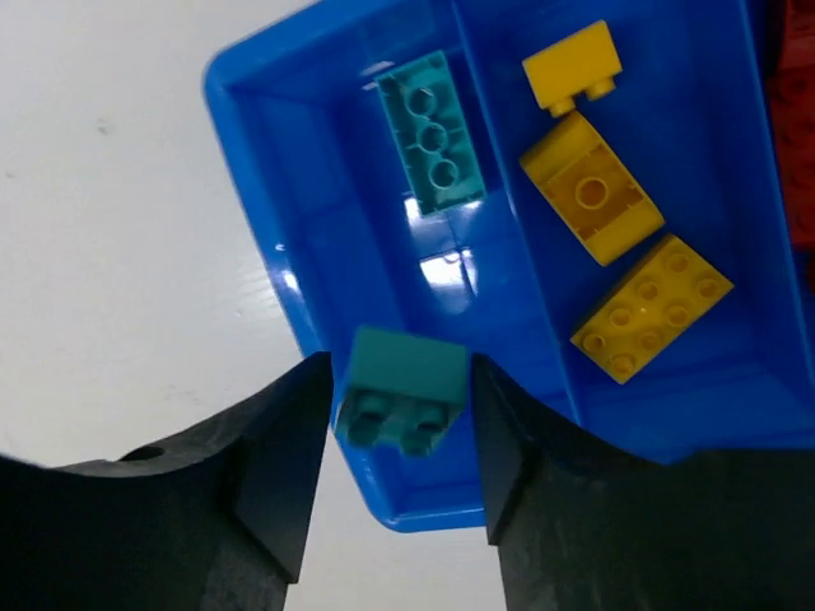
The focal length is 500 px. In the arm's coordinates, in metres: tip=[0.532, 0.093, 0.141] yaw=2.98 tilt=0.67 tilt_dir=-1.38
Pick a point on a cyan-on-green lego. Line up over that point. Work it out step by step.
Cyan-on-green lego: pixel (405, 381)
Going straight down, the gripper lands at: (398, 365)
Gap right in the picture ≈ 0.007 m
Gap up in the picture ≈ 0.001 m
Picture right, in the arm's axes = (cos(yaw), sin(yaw)) = (cos(2.98), sin(2.98)) = (-0.987, 0.161)
Picture up, in the arm's axes = (-sin(yaw), cos(yaw)) = (-0.161, -0.987)
Move = gap right × picture right + gap up × picture up = 0.007 × (-0.987, 0.161) + 0.001 × (-0.161, -0.987) = (-0.007, 0.000) m
Target = tip + move = (0.532, 0.093) + (-0.007, 0.000) = (0.525, 0.093) m
Distance to move = √((-0.007)² + 0.000²) = 0.007 m
Lined up already (within 0.02 m)? 0.007 < 0.02, so yes
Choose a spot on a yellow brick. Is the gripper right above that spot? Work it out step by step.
Yellow brick: pixel (581, 63)
Going straight down, the gripper lands at: (398, 365)
Gap right in the picture ≈ 0.048 m
Gap up in the picture ≈ 0.096 m
Picture right, in the arm's axes = (cos(yaw), sin(yaw)) = (cos(2.98), sin(2.98)) = (-0.987, 0.161)
Picture up, in the arm's axes = (-sin(yaw), cos(yaw)) = (-0.161, -0.987)
Move = gap right × picture right + gap up × picture up = 0.048 × (-0.987, 0.161) + 0.096 × (-0.161, -0.987) = (-0.063, -0.087) m
Target = tip + move = (0.532, 0.093) + (-0.063, -0.087) = (0.469, 0.006) m
Distance to move = √((-0.063)² + (-0.087)²) = 0.107 m
Lined up (within 0.02 m)? 0.107 ≥ 0.02, so no
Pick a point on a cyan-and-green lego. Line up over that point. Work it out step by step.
Cyan-and-green lego: pixel (420, 98)
Going straight down, the gripper lands at: (398, 365)
Gap right in the picture ≈ -0.016 m (measured parallel to the ground, though from here the point appears right of the landing spot)
Gap up in the picture ≈ 0.087 m
Picture right, in the arm's axes = (cos(yaw), sin(yaw)) = (cos(2.98), sin(2.98)) = (-0.987, 0.161)
Picture up, in the arm's axes = (-sin(yaw), cos(yaw)) = (-0.161, -0.987)
Move = gap right × picture right + gap up × picture up = -0.016 × (-0.987, 0.161) + 0.087 × (-0.161, -0.987) = (0.002, -0.088) m
Target = tip + move = (0.532, 0.093) + (0.002, -0.088) = (0.534, 0.005) m
Distance to move = √(0.002² + (-0.088)²) = 0.088 m
Lined up already (within 0.02 m)? 0.088 ≥ 0.02, so no
